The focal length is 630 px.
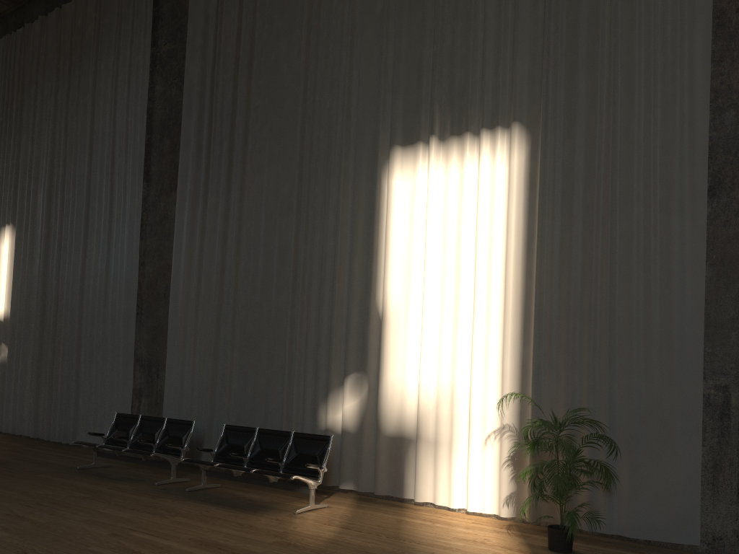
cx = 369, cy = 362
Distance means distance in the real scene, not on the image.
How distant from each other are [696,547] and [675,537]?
242 millimetres

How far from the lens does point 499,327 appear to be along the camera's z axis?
7.11 metres

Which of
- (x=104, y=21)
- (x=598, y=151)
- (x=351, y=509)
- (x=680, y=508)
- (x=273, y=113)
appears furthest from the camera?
(x=104, y=21)

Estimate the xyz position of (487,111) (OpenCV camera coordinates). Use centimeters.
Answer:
(136, -289, 729)

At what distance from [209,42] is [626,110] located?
266 inches

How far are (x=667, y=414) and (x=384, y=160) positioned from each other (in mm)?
4553

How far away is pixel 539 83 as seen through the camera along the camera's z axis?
275 inches

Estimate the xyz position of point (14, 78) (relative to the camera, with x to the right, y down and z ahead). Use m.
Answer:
(-7.63, -6.11, 13.61)

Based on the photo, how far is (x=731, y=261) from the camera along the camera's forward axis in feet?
19.6

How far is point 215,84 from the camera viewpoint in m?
9.89

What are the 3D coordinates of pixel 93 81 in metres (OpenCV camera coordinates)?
(-5.14, -5.25, 11.81)

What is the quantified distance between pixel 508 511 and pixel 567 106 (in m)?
4.40

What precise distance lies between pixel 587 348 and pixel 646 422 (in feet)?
3.02

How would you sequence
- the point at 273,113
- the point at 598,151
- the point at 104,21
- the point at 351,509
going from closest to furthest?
the point at 598,151
the point at 351,509
the point at 273,113
the point at 104,21

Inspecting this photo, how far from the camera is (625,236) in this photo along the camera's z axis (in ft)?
20.9

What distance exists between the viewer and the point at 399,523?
21.9ft

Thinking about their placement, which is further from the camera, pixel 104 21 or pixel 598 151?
pixel 104 21

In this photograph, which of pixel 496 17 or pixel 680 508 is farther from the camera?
pixel 496 17

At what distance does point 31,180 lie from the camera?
13.0m

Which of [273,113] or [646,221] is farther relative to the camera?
[273,113]

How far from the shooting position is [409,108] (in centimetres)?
790

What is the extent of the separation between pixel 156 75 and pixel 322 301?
19.1 feet

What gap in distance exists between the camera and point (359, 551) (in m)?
5.51
